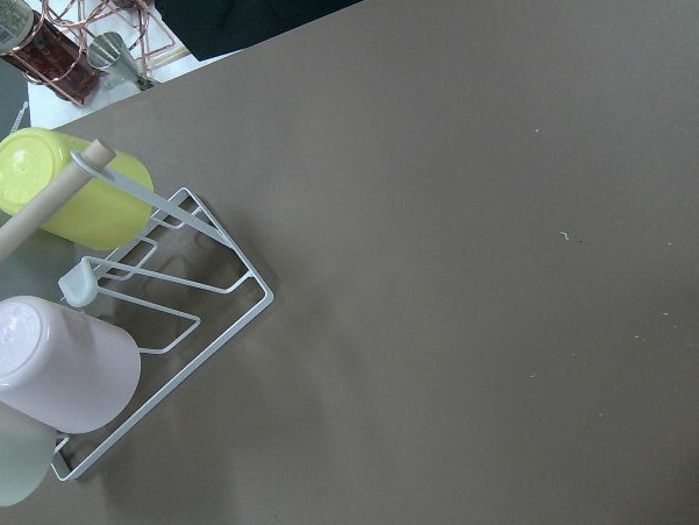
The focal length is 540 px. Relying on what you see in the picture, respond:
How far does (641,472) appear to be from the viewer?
0.35 meters

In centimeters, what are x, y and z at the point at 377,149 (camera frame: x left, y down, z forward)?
(-2.3, -9.4, 45.0)

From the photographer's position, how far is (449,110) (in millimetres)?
441

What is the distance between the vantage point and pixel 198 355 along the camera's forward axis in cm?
43.8

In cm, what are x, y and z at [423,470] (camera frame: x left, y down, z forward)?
(-5.3, 14.7, 38.2)

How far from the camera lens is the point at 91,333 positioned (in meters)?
0.33

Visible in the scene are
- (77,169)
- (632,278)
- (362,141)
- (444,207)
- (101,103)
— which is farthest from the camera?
(101,103)

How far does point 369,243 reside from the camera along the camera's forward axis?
0.43 meters

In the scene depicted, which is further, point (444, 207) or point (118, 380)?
point (444, 207)

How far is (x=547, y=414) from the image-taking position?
1.213 ft

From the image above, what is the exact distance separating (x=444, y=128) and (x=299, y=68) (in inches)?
5.83

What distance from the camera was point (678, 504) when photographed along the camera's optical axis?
337 mm

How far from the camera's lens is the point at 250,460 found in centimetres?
41.6

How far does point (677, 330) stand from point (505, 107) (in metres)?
0.21

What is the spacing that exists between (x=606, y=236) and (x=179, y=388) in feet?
1.15

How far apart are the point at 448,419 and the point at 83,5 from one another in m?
0.63

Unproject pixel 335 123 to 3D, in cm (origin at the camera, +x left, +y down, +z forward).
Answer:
(1.2, -11.9, 46.5)

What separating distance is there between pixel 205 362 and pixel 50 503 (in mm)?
175

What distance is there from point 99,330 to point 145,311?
125 mm

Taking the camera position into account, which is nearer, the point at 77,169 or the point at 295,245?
the point at 77,169

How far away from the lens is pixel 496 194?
41.5cm

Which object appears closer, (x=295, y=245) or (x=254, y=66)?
(x=295, y=245)

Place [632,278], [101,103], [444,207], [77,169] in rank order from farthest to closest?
[101,103]
[444,207]
[632,278]
[77,169]
